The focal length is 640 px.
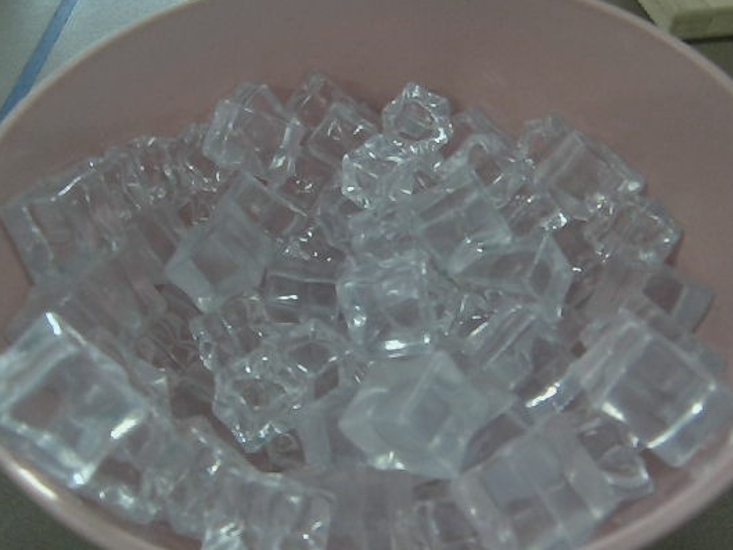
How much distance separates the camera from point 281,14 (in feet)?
0.704

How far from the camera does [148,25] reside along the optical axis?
0.198 meters

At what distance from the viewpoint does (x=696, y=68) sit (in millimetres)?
174

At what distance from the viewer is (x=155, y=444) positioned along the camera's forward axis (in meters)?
0.124

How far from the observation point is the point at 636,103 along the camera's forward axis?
19.3cm

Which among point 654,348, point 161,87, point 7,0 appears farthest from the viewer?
point 7,0

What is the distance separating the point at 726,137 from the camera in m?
0.168

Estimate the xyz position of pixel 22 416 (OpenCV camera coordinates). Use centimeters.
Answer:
(-6.2, 2.5, 11.4)

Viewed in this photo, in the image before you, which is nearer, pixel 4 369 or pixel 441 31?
pixel 4 369

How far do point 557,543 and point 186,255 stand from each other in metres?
0.119

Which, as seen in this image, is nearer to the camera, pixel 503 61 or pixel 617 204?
pixel 617 204

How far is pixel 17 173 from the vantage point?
0.170m

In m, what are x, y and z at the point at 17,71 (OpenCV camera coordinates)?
(-0.200, -0.117, 0.365)

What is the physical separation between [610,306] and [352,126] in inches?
3.77

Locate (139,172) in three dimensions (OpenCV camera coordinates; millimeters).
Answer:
(-67, -30, 190)

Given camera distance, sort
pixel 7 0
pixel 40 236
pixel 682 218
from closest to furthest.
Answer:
pixel 40 236, pixel 682 218, pixel 7 0

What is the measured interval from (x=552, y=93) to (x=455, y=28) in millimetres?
39

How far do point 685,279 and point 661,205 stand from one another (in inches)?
1.12

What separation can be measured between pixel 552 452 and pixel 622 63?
124 millimetres

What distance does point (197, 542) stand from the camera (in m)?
0.119

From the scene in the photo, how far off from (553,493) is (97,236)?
12.8 centimetres

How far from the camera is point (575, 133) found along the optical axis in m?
0.198

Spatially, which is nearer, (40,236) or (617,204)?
(40,236)
